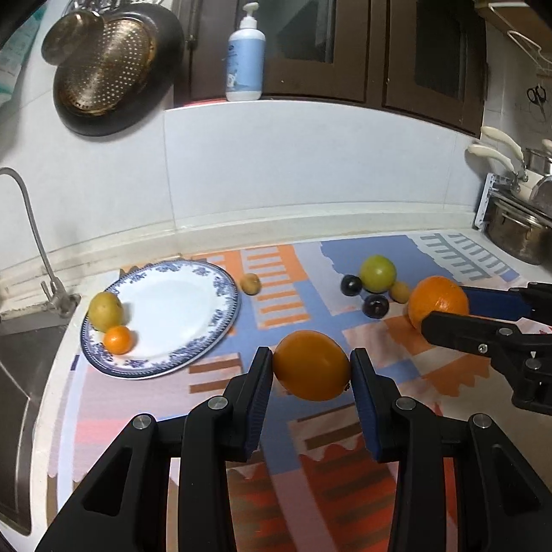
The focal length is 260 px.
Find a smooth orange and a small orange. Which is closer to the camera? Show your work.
Smooth orange: pixel (119, 340), depth ≈ 21.9 cm
Small orange: pixel (310, 364), depth ≈ 11.1 cm
Depths: 11.1 < 21.9
Closer to the camera: small orange
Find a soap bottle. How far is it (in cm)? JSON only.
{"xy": [244, 81], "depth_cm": 29.7}
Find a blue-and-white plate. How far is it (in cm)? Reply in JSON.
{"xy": [181, 305], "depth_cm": 30.2}
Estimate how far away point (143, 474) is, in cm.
4.6
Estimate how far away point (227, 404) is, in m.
0.08
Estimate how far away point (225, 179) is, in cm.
37.8
